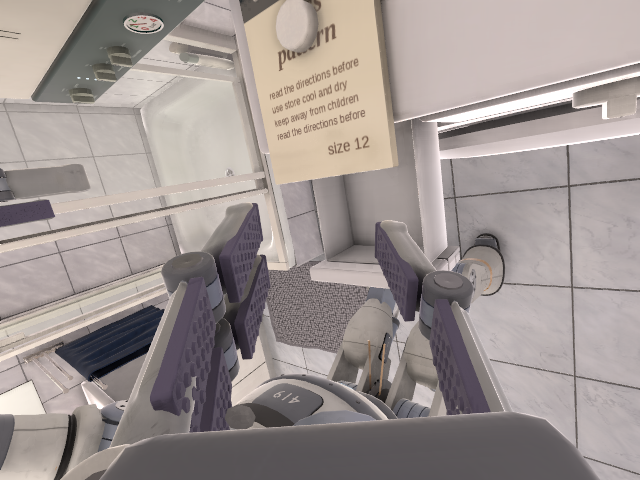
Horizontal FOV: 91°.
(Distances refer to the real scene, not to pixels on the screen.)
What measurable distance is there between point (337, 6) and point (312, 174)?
0.449 feet

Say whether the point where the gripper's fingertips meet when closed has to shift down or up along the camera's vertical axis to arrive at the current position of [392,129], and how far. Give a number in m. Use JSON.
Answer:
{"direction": "up", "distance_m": 0.100}

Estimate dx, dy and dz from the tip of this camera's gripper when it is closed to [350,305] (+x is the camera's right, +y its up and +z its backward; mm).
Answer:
(141, -296, -1329)

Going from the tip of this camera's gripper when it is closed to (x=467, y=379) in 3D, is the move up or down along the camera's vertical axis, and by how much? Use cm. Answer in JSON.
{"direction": "down", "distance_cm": 2.1}

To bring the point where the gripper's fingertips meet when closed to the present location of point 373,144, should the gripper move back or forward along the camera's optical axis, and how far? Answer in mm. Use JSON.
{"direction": "forward", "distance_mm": 131}

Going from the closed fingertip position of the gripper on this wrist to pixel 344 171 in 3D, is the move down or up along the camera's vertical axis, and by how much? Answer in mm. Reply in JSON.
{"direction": "up", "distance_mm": 72}

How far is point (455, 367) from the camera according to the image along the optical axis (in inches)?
2.84

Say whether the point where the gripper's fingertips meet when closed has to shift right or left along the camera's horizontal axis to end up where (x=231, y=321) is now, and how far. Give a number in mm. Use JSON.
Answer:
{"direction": "left", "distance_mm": 32}

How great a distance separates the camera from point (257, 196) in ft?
4.997

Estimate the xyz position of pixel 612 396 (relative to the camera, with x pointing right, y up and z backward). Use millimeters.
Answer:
(876, -469, -941)

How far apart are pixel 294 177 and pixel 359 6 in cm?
15.3

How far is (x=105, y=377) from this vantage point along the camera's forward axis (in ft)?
4.995

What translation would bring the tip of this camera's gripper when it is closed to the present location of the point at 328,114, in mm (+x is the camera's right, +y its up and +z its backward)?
(7, 122, -149)

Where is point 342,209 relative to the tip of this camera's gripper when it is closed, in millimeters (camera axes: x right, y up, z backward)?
(31, 52, -304)

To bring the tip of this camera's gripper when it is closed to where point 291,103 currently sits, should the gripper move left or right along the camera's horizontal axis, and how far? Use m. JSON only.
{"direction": "left", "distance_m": 0.028}

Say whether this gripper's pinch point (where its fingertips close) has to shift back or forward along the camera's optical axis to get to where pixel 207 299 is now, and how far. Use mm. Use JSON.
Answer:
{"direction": "back", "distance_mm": 48}

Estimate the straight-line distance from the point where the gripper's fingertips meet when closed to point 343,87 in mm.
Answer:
193

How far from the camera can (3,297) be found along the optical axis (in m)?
1.277

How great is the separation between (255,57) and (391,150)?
174 mm

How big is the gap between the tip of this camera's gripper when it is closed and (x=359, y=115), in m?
0.177
